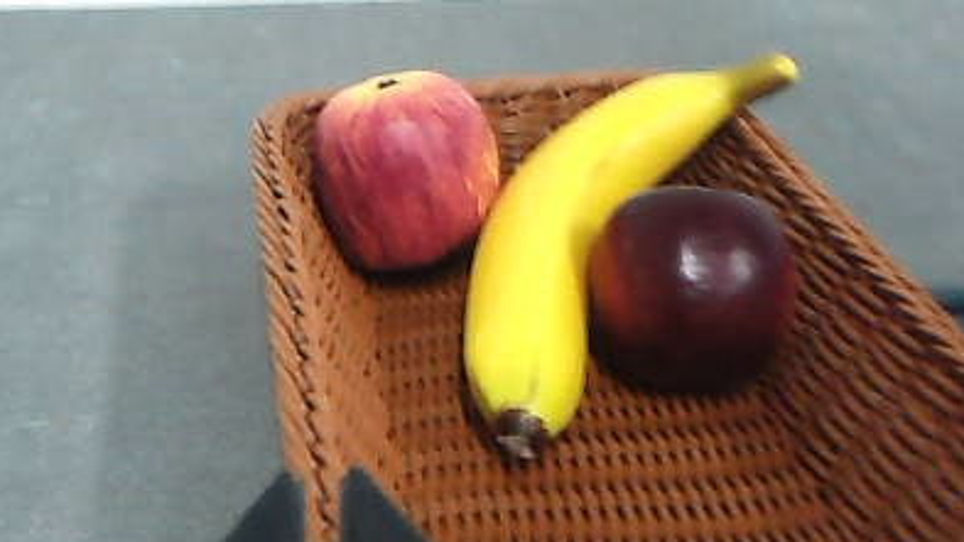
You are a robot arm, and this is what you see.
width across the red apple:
2.7 inches.
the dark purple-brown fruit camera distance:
13.6 inches.
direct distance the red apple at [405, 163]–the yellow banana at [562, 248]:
2.5 inches.
